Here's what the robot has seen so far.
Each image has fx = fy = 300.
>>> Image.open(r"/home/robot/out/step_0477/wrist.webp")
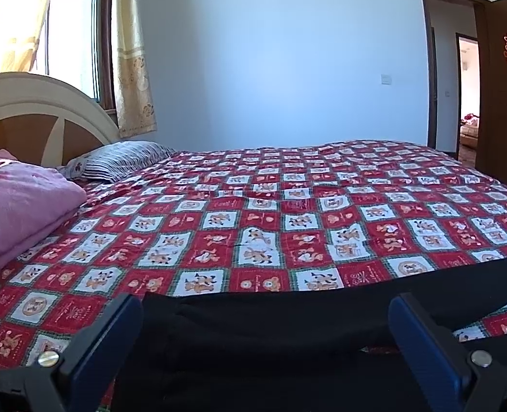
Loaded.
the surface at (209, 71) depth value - 2251 millimeters
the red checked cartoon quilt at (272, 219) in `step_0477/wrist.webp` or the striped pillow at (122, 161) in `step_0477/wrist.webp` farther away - The striped pillow
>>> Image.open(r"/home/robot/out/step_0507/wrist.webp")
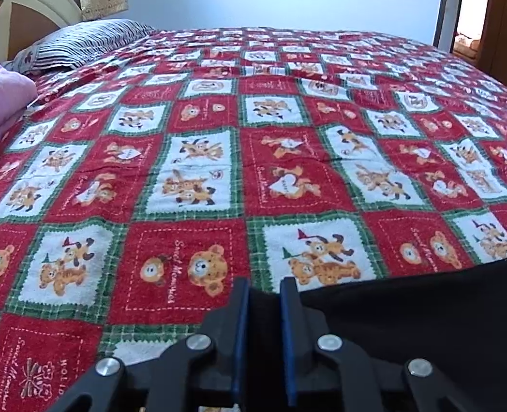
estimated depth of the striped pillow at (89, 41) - 745 millimeters
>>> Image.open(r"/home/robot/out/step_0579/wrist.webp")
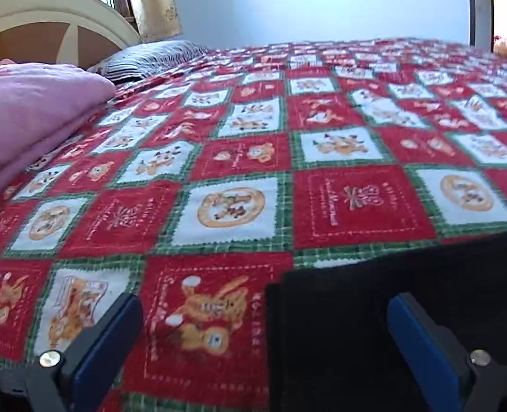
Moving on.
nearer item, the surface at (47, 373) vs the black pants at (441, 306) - The surface at (47, 373)
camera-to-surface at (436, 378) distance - 59 millimeters
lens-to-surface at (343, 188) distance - 218 millimeters
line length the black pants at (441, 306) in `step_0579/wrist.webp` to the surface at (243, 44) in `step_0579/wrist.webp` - 2330 millimeters
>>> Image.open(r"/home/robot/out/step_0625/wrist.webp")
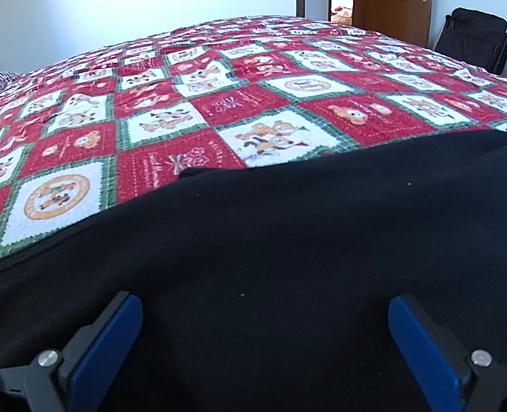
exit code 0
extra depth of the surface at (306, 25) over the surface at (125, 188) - 668 millimeters
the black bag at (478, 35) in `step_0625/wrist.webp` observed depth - 1377 millimeters
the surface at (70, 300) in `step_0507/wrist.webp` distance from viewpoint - 166 millimeters
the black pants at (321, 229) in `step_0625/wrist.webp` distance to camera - 120 millimeters
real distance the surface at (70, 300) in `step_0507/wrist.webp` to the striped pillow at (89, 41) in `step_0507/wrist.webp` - 931 millimeters
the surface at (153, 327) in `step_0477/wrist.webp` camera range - 327 millimeters
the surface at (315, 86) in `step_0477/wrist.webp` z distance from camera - 2248 millimeters
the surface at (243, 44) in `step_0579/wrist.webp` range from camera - 2042 millimeters
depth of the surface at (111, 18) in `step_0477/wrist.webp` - 1531 millimeters
